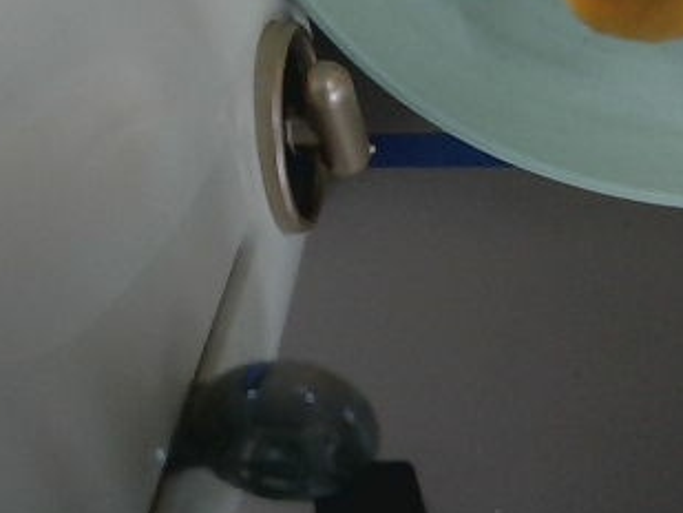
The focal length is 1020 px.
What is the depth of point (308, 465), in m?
0.143
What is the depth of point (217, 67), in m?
0.161
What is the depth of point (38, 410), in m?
0.114
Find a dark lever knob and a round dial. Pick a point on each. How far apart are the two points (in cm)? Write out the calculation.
Dark lever knob: at (286, 430), depth ≈ 14.2 cm
Round dial: at (317, 120), depth ≈ 18.8 cm
Gap in the image plane ≈ 4.5 cm
Depth gap = 18.8 - 14.2 = 4.6 cm
Distance = √(gap in the image plane² + depth gap²) = √(4.5² + 4.6²) = 6.4 cm
